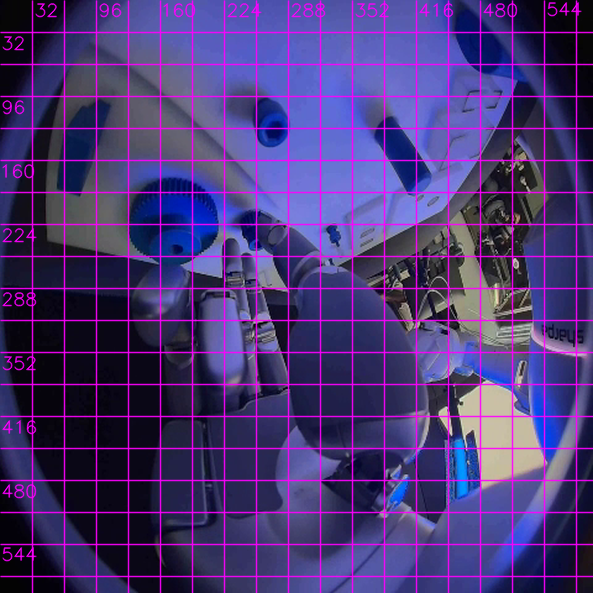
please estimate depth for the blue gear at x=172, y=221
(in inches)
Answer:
3.0
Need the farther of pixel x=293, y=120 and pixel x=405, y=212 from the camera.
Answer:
pixel x=405, y=212
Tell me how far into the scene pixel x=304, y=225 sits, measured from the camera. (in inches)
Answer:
6.5
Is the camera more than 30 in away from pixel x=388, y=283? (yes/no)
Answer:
Yes
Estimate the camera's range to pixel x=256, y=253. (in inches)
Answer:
7.1
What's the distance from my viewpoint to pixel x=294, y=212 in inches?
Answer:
5.5
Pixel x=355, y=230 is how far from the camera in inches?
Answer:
7.8
